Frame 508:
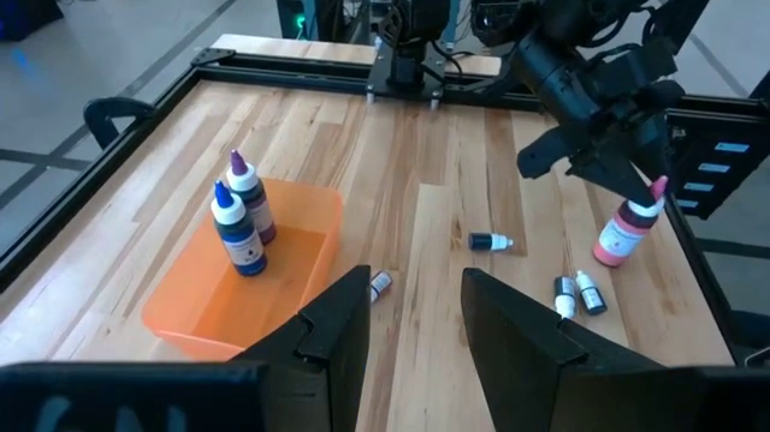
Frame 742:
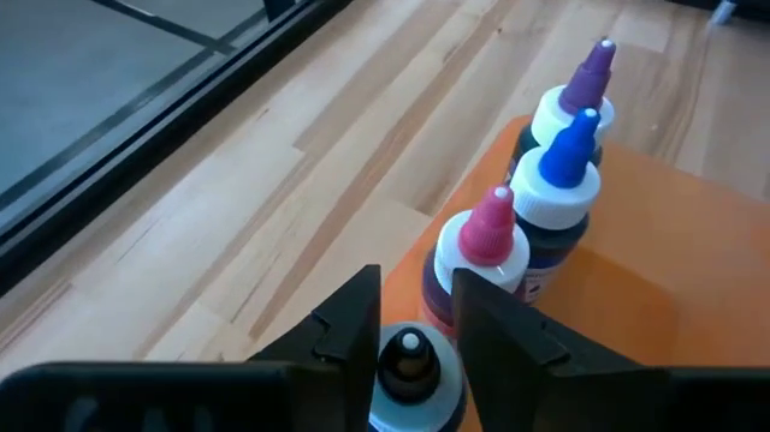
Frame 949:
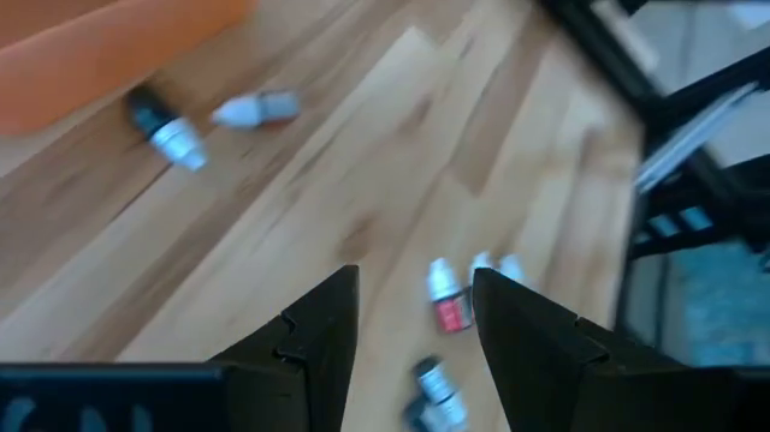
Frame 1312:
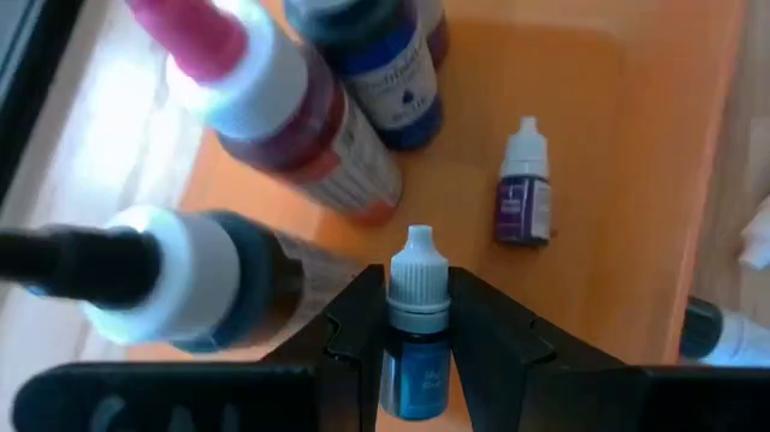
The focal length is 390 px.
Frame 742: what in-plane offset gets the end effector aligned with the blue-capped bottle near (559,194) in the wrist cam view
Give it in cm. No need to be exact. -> right 4, up 2
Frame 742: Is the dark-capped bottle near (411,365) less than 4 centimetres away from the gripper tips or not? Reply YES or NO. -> YES
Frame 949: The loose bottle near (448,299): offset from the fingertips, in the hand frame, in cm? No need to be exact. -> right 3, down 9, forward 13
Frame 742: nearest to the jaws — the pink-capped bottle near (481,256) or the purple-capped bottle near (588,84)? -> pink-capped bottle
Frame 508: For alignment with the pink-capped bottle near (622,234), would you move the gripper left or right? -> right
